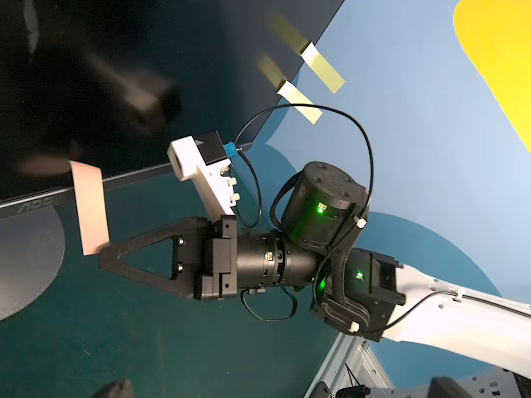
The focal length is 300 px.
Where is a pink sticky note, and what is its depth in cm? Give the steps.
Location: (86, 174)
Opposite edges: (85, 164), (97, 251)
Apparent size = √((97 - 85)² + (251 - 164)²) = 88 px
Real size ≈ 6.6 cm
Distance from the camera = focal length · real size / apparent size = 300 · 6.6 / 88 = 22.5 cm
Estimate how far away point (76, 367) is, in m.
0.35
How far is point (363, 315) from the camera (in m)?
0.28
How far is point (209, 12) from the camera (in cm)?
20.8
